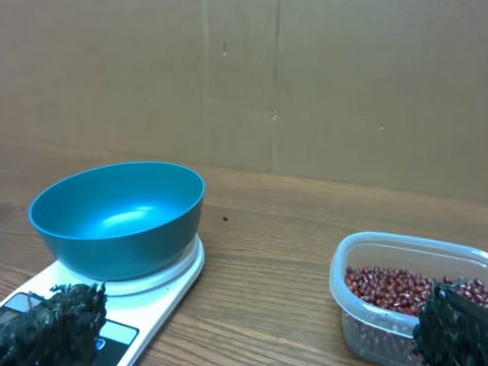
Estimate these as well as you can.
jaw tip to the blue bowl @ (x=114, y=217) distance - 14.0 inches.
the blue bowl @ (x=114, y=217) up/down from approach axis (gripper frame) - 5.3 inches down.
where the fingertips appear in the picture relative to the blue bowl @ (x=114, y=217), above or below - Below.
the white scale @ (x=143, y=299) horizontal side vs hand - Left.
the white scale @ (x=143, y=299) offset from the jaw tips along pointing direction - 6.5 inches.
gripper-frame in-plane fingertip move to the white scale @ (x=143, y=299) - 4.6 inches to the left, 6.3 inches down.
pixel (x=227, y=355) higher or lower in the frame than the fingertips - Lower.
